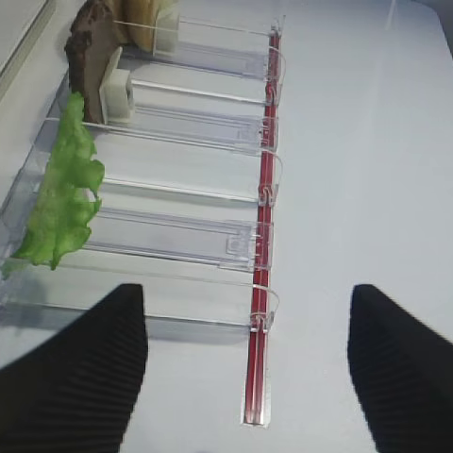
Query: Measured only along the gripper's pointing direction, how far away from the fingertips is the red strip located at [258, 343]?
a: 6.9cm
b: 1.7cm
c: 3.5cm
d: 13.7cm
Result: d: 13.7cm
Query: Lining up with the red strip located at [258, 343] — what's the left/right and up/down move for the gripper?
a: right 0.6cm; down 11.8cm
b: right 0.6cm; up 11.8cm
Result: a: right 0.6cm; down 11.8cm
